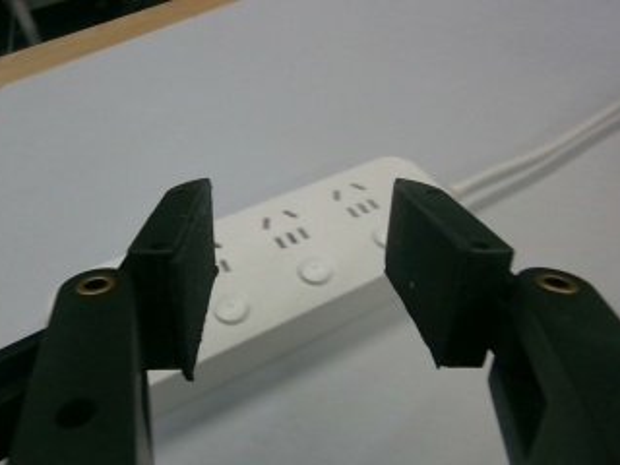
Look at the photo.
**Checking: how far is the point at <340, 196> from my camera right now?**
23.0 centimetres

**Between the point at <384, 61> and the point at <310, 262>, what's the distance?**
26.0 centimetres

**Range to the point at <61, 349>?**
5.8 centimetres

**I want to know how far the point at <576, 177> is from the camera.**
29.1 centimetres

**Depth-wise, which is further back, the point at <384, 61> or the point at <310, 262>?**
the point at <384, 61>

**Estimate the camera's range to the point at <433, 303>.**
9.1 centimetres

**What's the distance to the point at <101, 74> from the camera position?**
36.3 centimetres

